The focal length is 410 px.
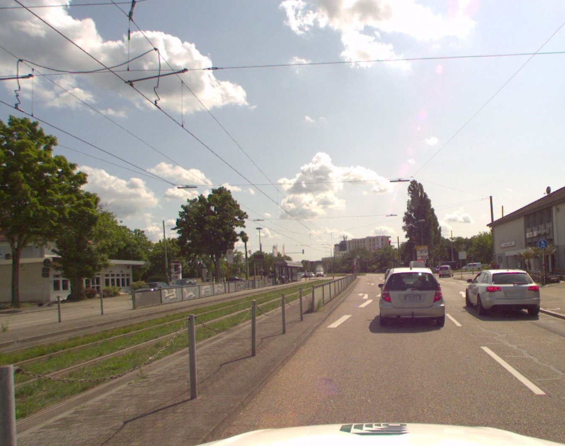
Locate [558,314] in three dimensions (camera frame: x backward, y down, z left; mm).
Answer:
(-10624, 2656, -8254)

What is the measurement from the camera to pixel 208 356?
23.8 ft

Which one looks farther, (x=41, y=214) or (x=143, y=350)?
(x=41, y=214)

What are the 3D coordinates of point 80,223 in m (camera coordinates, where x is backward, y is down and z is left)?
(-32.23, 0.29, 13.51)

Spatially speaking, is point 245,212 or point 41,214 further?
point 245,212

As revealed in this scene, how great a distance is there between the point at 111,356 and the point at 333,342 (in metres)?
4.58

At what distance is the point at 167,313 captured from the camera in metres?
19.1

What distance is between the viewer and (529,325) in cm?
923

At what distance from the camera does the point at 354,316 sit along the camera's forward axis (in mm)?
12883

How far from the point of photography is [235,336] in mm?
9613

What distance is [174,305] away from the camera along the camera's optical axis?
2196cm

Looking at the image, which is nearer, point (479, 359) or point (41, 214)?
point (479, 359)

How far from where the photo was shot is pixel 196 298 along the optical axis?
27.8m

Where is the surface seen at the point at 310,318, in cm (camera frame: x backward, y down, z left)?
(-1194, 279, -89)

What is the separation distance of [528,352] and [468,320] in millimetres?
4614

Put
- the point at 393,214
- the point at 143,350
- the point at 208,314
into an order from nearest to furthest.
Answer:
the point at 143,350, the point at 208,314, the point at 393,214

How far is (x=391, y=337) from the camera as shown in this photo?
863 centimetres

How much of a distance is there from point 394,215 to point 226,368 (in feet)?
182

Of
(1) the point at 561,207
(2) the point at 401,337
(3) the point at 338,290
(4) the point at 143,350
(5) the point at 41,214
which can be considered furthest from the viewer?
(1) the point at 561,207

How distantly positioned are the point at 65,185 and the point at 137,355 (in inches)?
1085

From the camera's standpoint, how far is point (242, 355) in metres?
7.09

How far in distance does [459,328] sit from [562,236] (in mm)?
29881

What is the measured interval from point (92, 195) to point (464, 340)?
3195 centimetres
